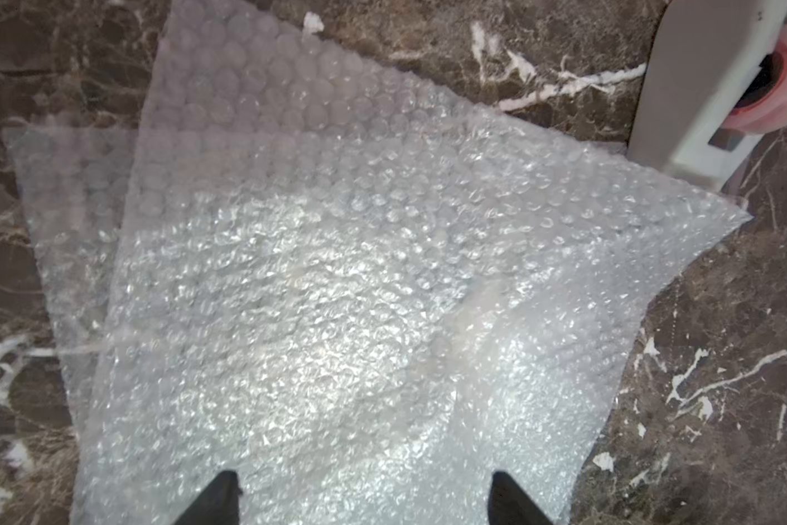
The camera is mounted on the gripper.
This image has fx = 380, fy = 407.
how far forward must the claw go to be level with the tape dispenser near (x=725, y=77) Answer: 148 mm
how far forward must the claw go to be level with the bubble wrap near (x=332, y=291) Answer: 107 mm
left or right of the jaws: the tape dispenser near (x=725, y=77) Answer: right
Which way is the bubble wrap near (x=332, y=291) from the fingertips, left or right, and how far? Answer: 15 mm to the left
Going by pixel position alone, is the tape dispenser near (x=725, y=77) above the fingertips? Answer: yes
